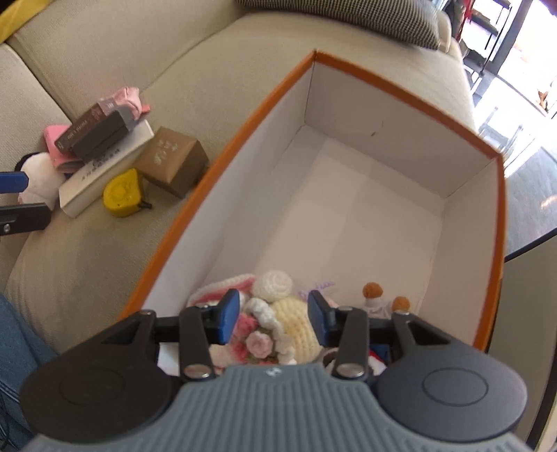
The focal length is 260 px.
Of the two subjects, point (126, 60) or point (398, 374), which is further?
point (126, 60)

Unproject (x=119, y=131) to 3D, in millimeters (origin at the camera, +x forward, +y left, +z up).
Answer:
(243, 176, 119)

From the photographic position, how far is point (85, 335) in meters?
0.21

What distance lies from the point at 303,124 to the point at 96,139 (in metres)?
0.25

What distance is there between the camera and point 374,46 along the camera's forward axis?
1.365 feet

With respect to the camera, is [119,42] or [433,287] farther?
[119,42]

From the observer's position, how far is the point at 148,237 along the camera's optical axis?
256 millimetres

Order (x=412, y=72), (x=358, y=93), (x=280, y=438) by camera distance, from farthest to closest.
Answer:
(x=412, y=72) > (x=358, y=93) > (x=280, y=438)

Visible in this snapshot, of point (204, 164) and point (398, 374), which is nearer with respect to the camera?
point (398, 374)

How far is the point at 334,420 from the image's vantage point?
0.04 meters

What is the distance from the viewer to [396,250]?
248 millimetres

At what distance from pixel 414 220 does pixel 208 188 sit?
22.3 centimetres

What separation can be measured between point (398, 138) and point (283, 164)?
12.9cm

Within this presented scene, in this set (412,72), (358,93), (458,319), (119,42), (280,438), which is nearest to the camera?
(280,438)

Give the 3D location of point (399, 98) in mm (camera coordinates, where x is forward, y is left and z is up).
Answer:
(195, -114, 124)

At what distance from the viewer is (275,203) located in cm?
26.8

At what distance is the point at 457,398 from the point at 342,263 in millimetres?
205

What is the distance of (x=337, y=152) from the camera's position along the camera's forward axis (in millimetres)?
290

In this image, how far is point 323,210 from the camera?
10.47 inches

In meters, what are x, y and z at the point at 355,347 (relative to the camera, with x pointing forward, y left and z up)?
(0.068, -0.023, -0.033)

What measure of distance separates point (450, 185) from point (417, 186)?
0.143ft

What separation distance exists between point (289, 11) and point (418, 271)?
667 millimetres

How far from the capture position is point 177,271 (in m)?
0.17
